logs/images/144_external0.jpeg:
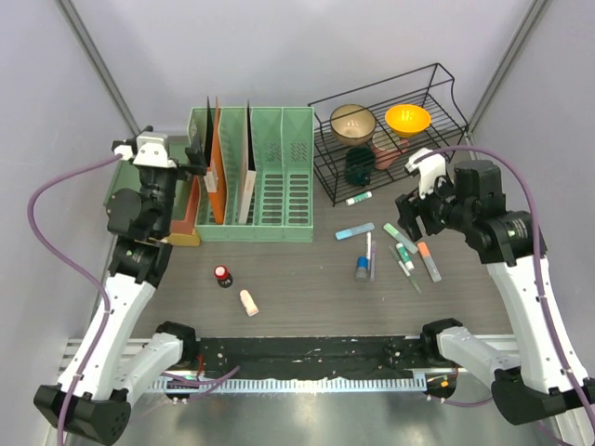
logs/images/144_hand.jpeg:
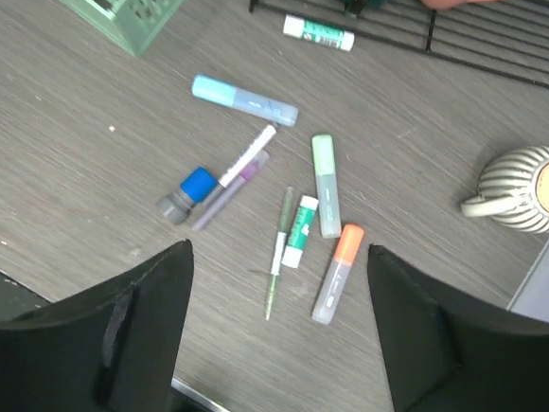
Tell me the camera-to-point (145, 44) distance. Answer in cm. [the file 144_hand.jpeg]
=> 40.3
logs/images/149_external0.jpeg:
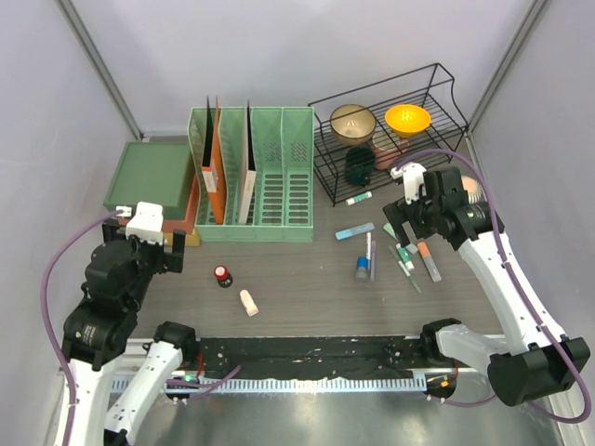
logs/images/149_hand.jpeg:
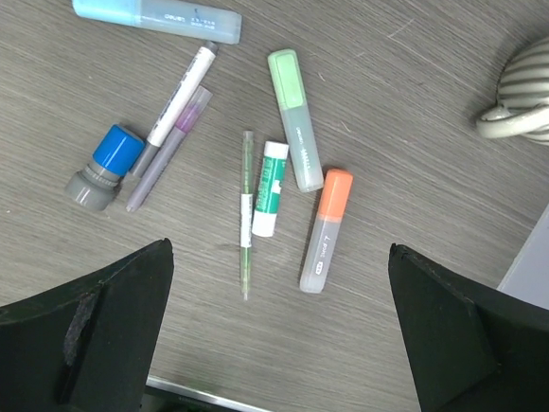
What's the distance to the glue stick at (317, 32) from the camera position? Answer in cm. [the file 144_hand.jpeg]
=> 41.4
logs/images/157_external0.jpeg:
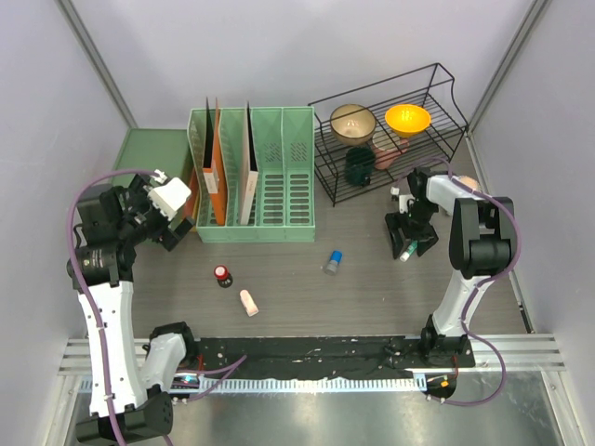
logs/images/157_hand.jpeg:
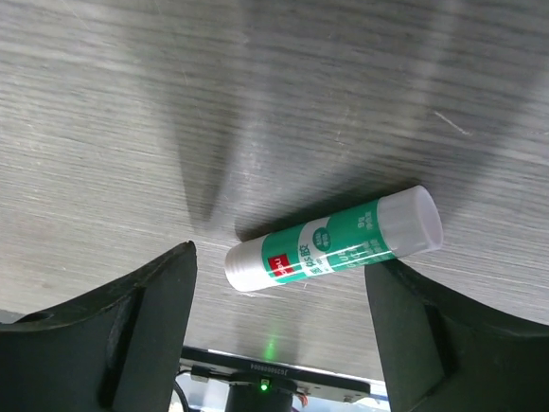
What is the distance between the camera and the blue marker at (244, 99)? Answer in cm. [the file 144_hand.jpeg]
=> 40.7
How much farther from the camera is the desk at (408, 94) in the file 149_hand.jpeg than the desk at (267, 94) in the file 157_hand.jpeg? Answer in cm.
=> 23.5
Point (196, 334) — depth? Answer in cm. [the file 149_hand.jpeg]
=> 35.4
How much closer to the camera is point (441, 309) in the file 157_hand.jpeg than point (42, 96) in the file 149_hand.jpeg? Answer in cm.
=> 20.8
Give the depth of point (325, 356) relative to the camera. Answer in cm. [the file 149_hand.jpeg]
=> 38.2
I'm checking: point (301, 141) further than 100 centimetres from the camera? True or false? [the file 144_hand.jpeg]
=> false
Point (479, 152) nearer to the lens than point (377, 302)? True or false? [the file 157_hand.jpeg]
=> true
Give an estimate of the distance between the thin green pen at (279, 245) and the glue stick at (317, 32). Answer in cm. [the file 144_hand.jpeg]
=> 24.4
